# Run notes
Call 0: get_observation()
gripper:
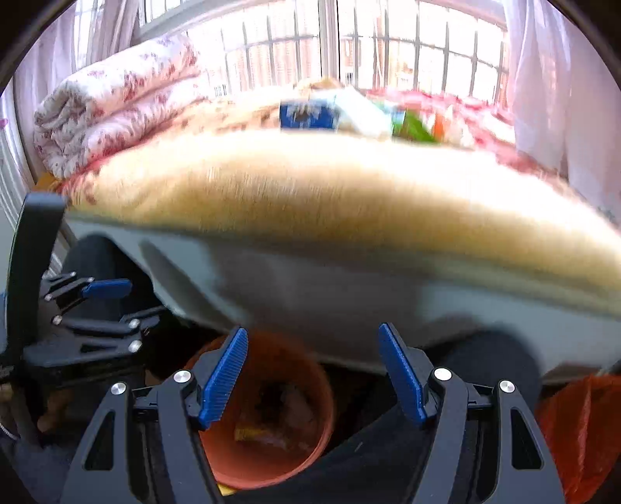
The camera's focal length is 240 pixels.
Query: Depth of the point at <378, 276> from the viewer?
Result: ~24.1 cm.
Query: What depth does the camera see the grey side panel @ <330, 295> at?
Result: ~29.8 cm.
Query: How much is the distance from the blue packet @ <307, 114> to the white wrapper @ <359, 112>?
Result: ~7.5 cm.
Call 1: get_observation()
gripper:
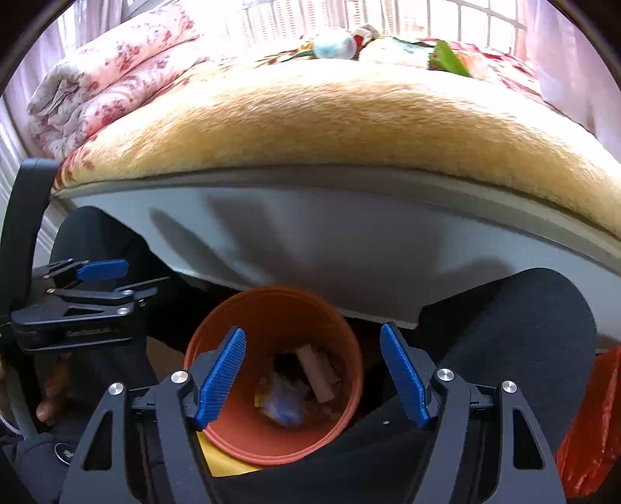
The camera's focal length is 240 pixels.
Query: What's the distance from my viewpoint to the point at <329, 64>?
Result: ~14.0 cm.
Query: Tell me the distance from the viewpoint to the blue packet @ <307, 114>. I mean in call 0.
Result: ~28.8 cm.
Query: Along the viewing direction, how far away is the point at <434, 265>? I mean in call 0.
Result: ~18.5 cm.
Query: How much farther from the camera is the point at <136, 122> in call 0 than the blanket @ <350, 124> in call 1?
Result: 28.8 cm.
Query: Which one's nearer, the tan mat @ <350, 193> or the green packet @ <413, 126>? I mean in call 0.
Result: The tan mat.
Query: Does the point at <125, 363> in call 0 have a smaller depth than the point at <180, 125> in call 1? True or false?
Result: True.
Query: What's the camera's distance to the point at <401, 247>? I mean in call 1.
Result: ~23.6 cm.
